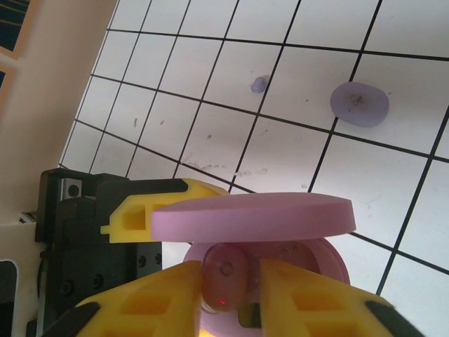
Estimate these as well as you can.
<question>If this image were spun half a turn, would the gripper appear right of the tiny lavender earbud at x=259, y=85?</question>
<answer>yes</answer>
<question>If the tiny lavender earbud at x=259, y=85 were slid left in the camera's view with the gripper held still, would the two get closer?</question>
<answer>yes</answer>
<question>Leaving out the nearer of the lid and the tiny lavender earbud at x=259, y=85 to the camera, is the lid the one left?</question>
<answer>no</answer>
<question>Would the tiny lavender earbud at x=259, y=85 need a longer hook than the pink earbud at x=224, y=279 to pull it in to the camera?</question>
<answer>yes</answer>
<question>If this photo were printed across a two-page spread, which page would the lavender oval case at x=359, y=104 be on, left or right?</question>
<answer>right</answer>
